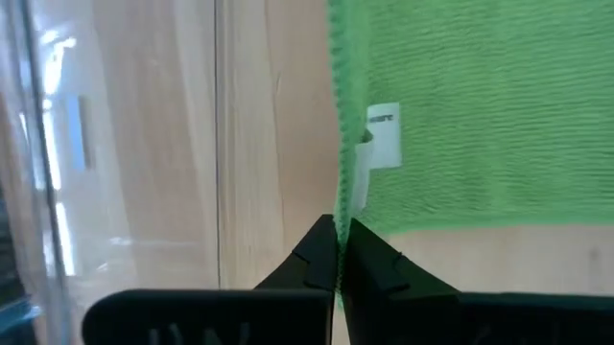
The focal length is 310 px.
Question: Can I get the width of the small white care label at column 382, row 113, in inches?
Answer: 0.4

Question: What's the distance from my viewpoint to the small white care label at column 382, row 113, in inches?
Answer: 4.7

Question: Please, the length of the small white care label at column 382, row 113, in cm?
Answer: 2.5

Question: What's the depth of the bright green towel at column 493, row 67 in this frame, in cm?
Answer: 10.9

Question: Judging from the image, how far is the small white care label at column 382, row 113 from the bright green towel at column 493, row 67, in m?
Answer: 0.041

